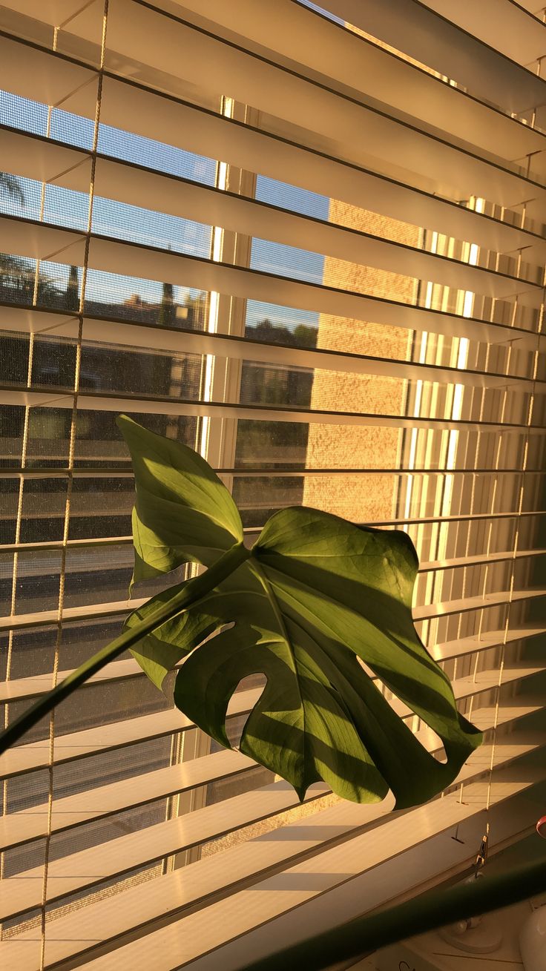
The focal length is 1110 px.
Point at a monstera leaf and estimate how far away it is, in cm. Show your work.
Pixel: (294, 635)
Edges: (119, 420), (442, 786)
Apparent size = sqrt((442 - 119)^2 + (786 - 420)^2) = 488 px
Real size: about 30.0 cm
Distance = focal length * real size / apparent size = 1110 * 30.0 / 488 = 68.2 cm
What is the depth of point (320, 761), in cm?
72.5
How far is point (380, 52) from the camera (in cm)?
88.3
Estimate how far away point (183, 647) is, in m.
0.740
